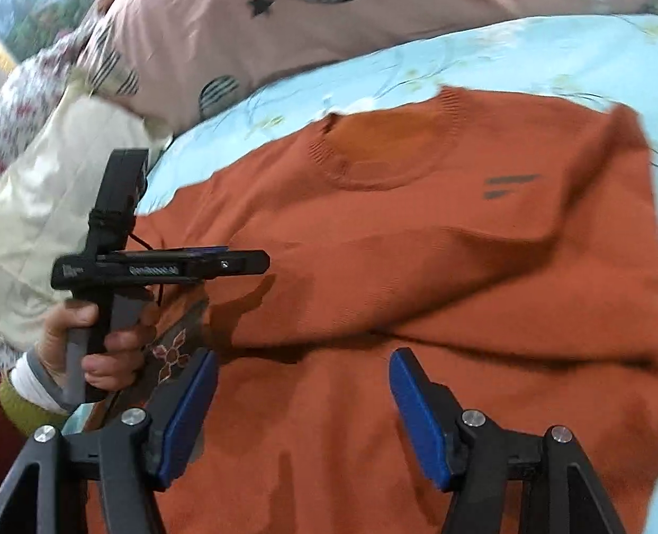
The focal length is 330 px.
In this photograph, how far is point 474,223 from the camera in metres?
0.19

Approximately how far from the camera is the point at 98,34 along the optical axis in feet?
1.48

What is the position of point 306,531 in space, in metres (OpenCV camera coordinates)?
(-0.008, 0.129, 0.120)

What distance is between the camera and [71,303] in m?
0.18

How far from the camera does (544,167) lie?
181mm

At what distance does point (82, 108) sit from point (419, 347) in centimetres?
81.0

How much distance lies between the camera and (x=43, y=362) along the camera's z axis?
0.19 meters

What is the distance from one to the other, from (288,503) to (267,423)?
0.05 meters

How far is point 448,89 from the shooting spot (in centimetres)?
25.5

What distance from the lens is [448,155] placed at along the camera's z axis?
0.818ft

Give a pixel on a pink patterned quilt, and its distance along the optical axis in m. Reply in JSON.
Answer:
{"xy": [358, 1], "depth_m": 0.330}

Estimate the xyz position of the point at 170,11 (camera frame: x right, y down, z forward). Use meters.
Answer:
(-0.253, -0.433, 0.372)

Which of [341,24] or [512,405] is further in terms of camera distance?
[341,24]

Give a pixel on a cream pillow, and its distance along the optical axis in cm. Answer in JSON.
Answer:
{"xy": [39, 216], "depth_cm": 42.4}

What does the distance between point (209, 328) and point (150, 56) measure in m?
0.56

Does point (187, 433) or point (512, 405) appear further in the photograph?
point (512, 405)

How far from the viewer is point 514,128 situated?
211 millimetres

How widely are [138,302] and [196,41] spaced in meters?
0.47

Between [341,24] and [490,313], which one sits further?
[341,24]
